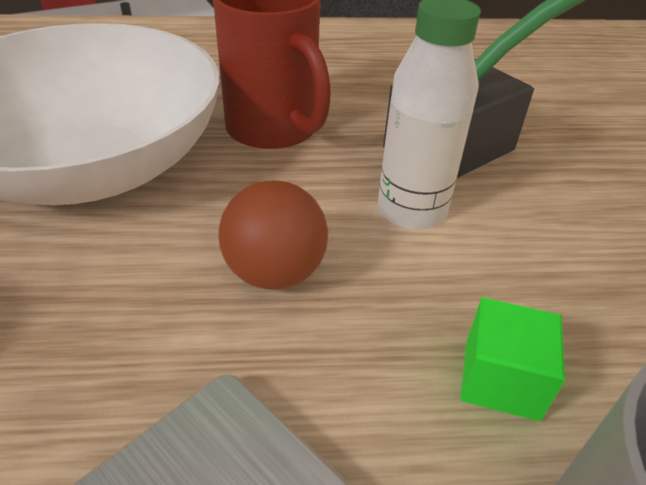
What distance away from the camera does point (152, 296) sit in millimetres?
291

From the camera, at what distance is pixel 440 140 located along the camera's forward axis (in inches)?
11.61

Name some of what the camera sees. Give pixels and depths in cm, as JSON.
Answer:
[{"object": "cube", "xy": [513, 359], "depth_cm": 22.7}, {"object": "bottle", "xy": [429, 115], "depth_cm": 28.6}]

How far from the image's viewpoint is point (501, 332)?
237mm

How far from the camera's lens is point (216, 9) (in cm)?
34.8

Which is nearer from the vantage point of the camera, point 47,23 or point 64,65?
point 64,65

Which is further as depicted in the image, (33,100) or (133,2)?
(133,2)

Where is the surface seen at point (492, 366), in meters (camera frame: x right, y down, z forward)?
(0.070, 0.051, 0.228)

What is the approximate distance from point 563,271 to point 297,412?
0.575 ft

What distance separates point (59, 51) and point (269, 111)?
0.559ft

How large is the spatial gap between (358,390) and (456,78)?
160 millimetres

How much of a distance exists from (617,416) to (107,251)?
26.3 cm

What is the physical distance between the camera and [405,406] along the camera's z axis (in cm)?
24.9

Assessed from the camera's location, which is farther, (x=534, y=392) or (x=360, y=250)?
(x=360, y=250)

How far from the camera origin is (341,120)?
0.430 metres

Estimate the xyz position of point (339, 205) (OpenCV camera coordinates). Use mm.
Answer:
(11, -23, 352)

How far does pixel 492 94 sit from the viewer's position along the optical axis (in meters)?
0.358

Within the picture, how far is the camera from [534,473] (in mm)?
228
